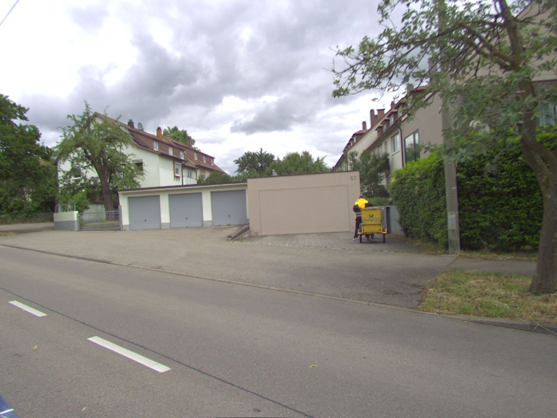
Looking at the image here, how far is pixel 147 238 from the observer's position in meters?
16.6

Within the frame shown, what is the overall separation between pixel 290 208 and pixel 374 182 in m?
10.8

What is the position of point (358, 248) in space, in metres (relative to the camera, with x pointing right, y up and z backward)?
(2.48, -1.21, -11.05)

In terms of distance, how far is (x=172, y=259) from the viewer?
10316 millimetres

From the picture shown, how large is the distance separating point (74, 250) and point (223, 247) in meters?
6.47

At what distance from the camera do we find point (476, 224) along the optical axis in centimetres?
904

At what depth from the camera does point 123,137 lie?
29.4m

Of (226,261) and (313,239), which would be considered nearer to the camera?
(226,261)

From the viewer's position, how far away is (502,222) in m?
8.79

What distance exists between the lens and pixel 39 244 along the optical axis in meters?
16.7

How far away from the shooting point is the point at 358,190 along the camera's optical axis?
734 inches

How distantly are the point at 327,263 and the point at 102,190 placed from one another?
2517cm

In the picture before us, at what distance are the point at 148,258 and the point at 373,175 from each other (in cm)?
1971

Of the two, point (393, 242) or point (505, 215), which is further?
point (393, 242)

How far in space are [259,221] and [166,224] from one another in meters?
6.44

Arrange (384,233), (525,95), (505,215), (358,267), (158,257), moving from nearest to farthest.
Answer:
(525,95) → (358,267) → (505,215) → (158,257) → (384,233)

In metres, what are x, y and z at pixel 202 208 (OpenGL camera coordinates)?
(-4.77, 0.05, -21.38)

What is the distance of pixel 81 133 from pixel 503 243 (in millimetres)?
29920

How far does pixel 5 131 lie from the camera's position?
20.7 meters

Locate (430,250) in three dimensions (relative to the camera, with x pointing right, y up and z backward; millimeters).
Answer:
(4167, -1120, -9902)

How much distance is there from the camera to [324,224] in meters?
18.8

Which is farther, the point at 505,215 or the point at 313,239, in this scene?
the point at 313,239

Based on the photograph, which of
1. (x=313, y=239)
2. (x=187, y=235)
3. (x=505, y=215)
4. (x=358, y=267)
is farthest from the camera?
(x=187, y=235)
